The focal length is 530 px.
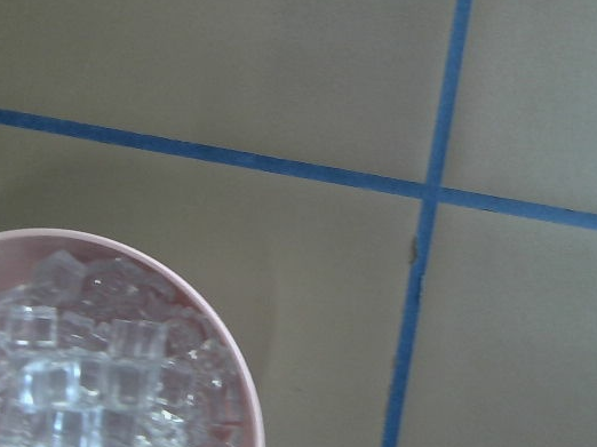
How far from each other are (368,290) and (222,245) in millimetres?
99

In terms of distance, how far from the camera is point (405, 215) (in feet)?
1.124

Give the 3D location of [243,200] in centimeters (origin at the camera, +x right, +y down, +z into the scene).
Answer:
(-3.6, -1.5, 34.1)

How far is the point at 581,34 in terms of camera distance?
1.132ft

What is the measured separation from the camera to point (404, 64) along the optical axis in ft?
1.125

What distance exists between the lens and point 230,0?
341 millimetres

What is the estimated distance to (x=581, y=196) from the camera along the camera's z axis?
1.130 feet

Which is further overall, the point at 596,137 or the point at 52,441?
the point at 596,137

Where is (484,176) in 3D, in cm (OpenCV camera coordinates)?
(11.9, -3.0, 34.3)

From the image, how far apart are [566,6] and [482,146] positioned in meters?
0.107

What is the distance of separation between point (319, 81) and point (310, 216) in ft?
0.288

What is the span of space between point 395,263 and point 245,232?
9.8cm

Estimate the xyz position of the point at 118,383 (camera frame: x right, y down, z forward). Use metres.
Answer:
(-0.095, 0.085, 0.279)

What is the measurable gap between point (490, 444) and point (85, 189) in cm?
30.8

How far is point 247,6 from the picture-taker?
341 millimetres

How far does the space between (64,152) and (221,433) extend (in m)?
0.202

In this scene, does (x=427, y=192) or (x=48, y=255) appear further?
(x=427, y=192)

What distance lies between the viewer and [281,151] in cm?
34.1

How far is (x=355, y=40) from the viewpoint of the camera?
342 mm

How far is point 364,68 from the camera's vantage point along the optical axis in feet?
1.123
